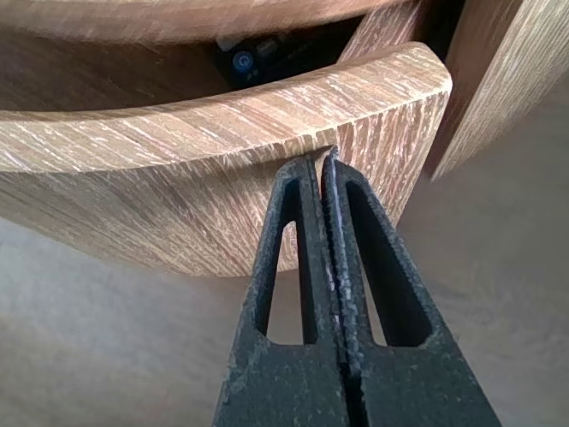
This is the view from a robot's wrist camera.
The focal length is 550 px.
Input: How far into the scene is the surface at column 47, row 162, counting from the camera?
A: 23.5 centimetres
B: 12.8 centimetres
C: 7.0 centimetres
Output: B
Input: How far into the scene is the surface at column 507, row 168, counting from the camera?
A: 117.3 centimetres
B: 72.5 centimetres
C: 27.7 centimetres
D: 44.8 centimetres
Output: B
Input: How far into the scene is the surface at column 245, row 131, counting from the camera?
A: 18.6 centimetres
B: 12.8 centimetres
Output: B
